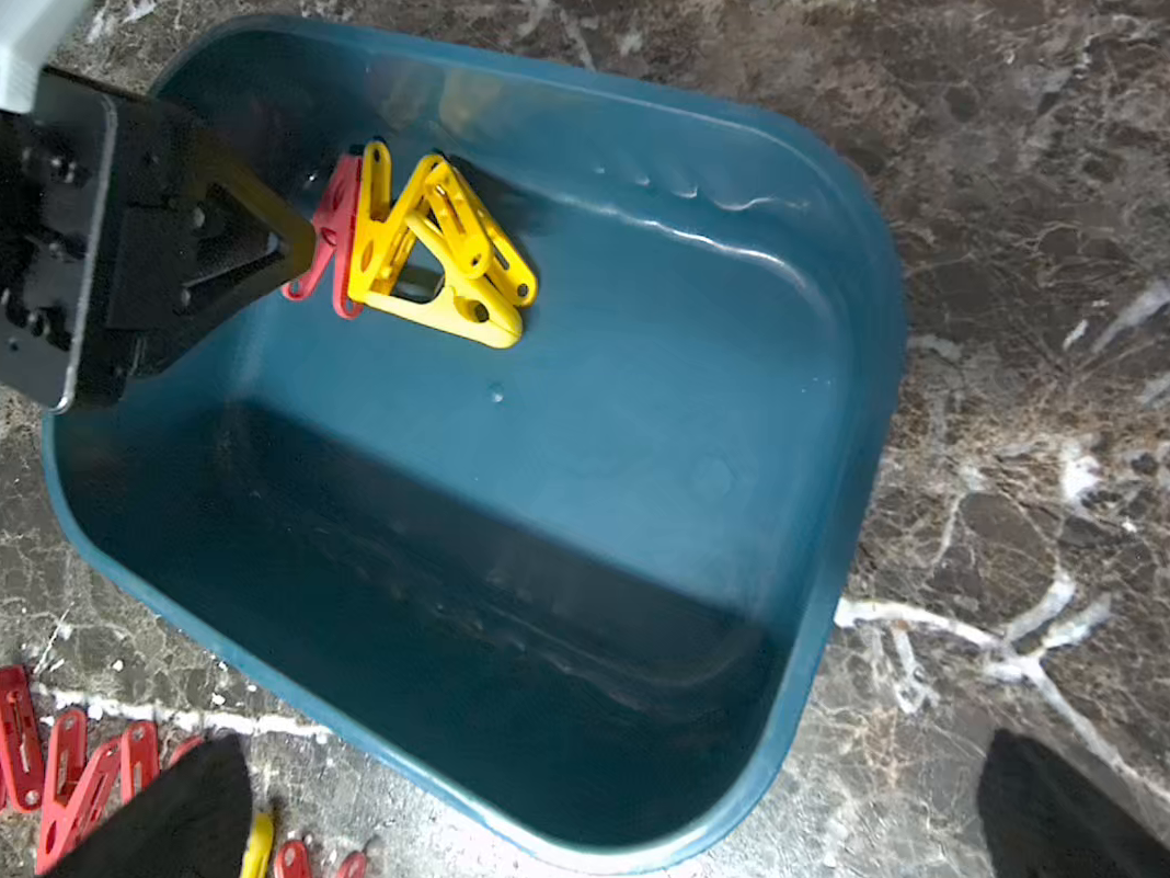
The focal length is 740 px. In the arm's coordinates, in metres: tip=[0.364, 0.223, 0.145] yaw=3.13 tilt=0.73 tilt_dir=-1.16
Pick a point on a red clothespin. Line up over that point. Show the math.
Red clothespin: at (8, 730)
Spot straight below the gripper: (762, 626)
Error right in the picture ~ -0.308 m
Error up in the picture ~ -0.055 m
Picture right, in the arm's axes = (cos(yaw), sin(yaw)) = (cos(3.13), sin(3.13)) = (-1.000, 0.012)
Picture up, in the arm's axes = (-sin(yaw), cos(yaw)) = (-0.012, -1.000)
Move = error right * picture right + error up * picture up = -0.308 * (-1.000, 0.012) + (-0.055) * (-0.012, -1.000) = (0.309, 0.051) m
New position = tip + move = (0.364, 0.223) + (0.309, 0.051) = (0.673, 0.274) m
Length of the move = sqrt(0.309**2 + 0.051**2) = 0.313 m
Lined up to begin with (within 0.02 m)? 0.313 >= 0.02, so no
